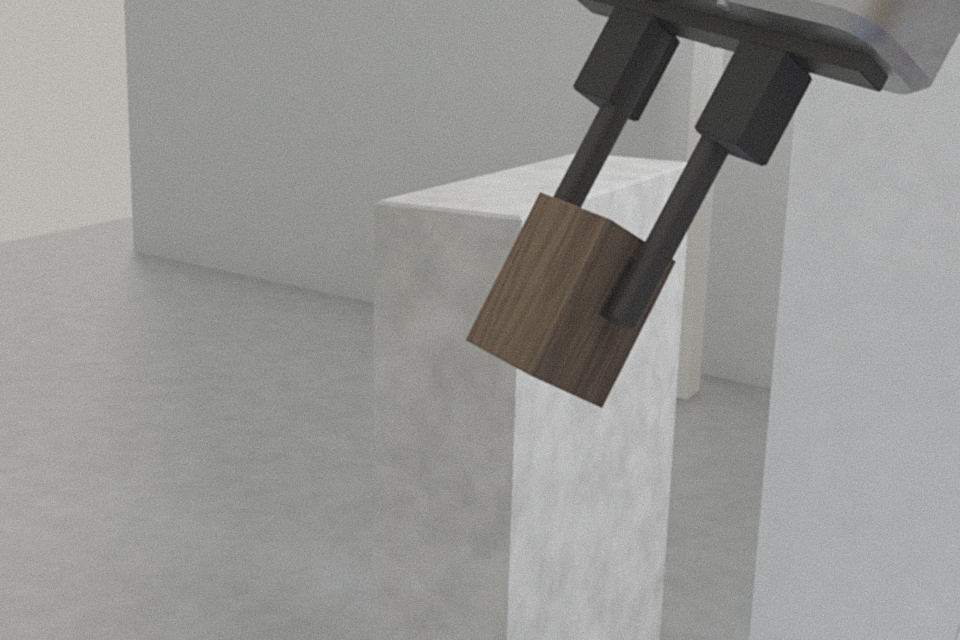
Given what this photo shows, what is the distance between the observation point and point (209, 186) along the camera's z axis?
5.15 metres

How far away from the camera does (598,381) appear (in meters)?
0.44

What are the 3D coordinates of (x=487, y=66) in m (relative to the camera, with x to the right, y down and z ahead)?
(0.025, -0.831, 4.224)

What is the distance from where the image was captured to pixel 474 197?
152.2 cm

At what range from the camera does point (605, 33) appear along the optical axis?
46.3 cm

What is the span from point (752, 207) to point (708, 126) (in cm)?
341.1

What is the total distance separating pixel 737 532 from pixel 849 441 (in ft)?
2.74

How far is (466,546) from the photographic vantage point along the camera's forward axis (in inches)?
59.84

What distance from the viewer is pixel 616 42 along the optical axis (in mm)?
458

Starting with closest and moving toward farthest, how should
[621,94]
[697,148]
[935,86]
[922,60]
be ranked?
[922,60], [697,148], [621,94], [935,86]

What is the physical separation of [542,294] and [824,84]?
5.157ft

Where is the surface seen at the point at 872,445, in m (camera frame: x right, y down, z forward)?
(0.598, 0.191, 1.963)

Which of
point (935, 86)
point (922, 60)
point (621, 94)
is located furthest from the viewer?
point (935, 86)

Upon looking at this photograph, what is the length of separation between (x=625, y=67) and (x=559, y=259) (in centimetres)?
7.6

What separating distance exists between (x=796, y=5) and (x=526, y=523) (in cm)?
118.6

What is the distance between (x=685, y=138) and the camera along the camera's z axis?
3.83m

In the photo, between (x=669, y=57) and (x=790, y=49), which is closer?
(x=790, y=49)

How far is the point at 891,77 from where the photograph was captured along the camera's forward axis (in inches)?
15.83

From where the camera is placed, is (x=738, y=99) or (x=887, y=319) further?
(x=887, y=319)

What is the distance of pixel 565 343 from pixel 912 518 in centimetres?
168.2

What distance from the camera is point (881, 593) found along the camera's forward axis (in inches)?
78.92

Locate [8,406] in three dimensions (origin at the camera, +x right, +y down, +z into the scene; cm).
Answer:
(-126.4, 23.2, 345.5)
